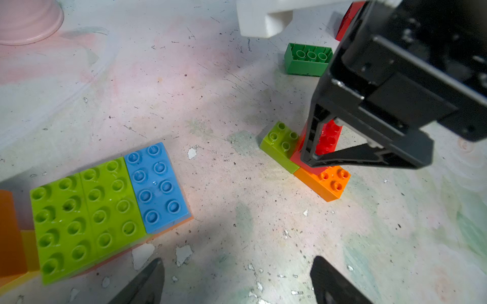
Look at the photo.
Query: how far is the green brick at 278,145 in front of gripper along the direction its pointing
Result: 4.2 in
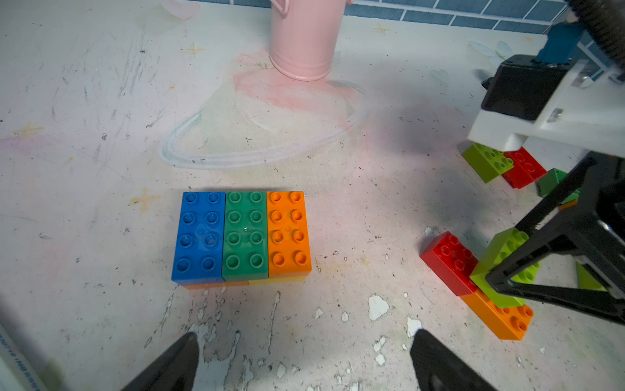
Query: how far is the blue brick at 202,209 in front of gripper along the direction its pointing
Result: 3.5 in
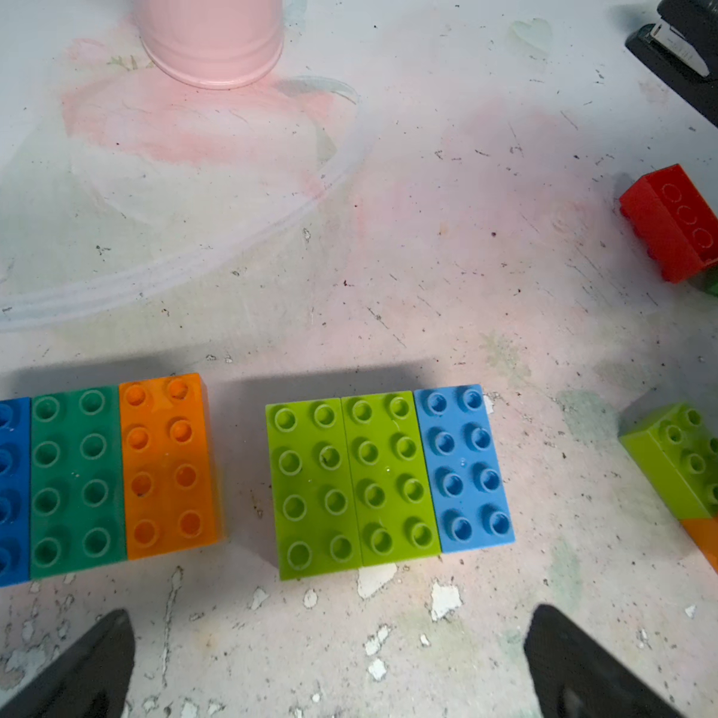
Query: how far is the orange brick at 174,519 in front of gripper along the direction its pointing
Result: 2.0 in
